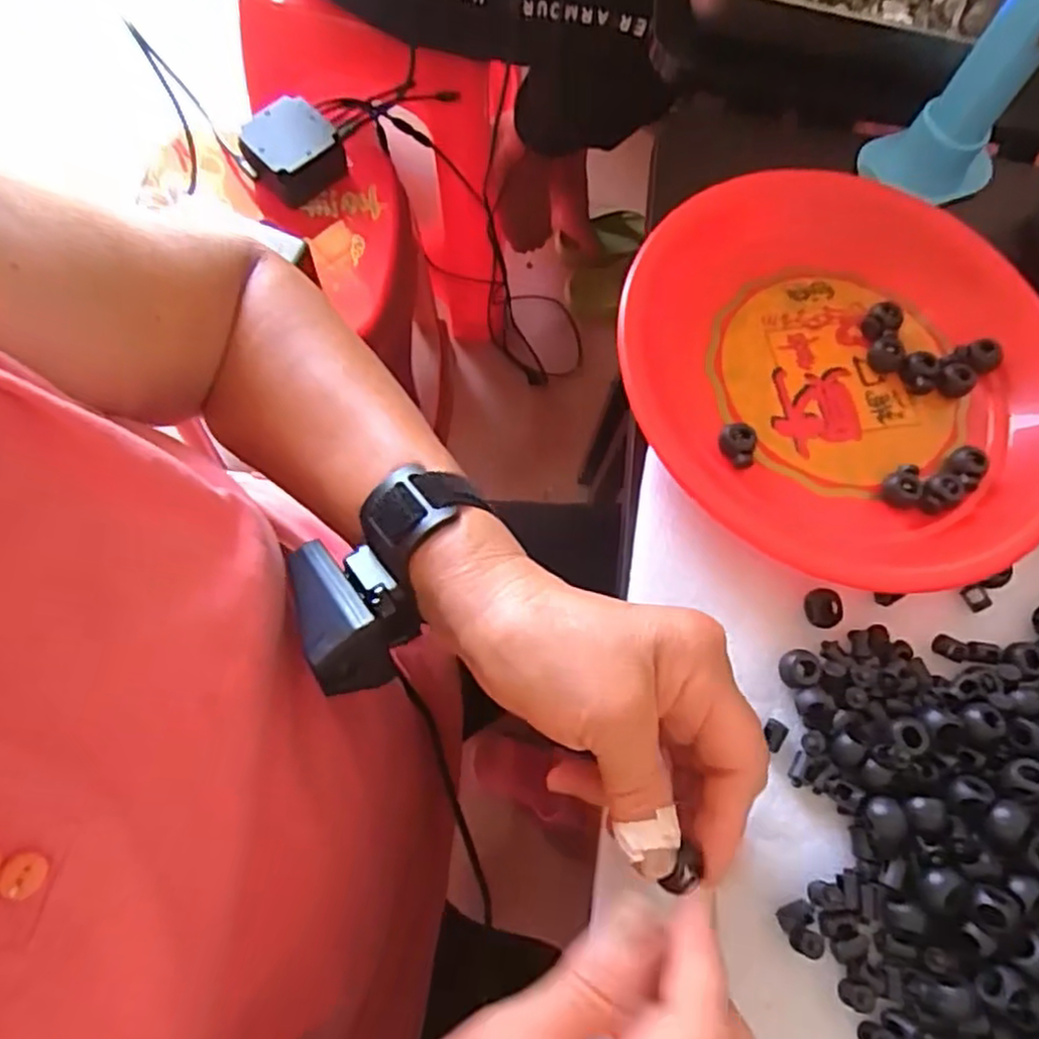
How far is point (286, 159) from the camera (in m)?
0.707
